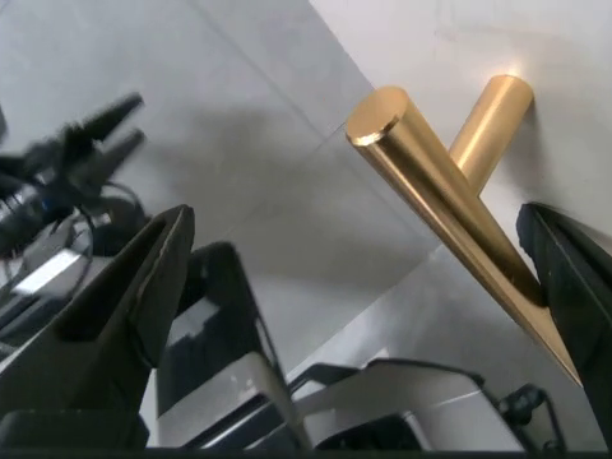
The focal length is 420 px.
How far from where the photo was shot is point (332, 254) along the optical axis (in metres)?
0.815

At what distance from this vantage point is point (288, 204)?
728mm

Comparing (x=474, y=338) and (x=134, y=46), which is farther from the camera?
(x=474, y=338)

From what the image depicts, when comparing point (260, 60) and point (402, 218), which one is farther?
point (402, 218)

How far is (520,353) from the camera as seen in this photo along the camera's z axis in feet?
2.417

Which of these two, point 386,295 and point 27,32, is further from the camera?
point 386,295

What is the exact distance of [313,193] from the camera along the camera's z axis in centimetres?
72.0

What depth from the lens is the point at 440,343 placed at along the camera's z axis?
804 mm

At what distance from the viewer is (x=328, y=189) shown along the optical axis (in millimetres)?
719

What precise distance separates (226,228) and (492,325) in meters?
0.513

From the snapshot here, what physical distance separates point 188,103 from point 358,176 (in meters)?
0.295

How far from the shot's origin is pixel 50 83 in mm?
552

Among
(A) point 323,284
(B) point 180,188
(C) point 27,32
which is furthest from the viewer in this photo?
(A) point 323,284

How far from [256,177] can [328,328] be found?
0.430 metres

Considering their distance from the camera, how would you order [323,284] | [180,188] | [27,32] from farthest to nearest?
[323,284]
[180,188]
[27,32]

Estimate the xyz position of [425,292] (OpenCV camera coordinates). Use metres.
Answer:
(0.257, 0.135, 0.886)

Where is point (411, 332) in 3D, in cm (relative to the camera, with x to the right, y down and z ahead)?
(22.0, 21.3, 86.2)

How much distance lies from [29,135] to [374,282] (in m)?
0.647

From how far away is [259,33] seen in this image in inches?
21.71

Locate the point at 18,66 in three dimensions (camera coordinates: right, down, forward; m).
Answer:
(-0.355, -0.202, 0.535)

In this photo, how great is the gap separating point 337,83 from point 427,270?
1.555ft

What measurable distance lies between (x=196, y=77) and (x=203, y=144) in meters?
0.101

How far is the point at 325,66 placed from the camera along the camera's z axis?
1.938 ft
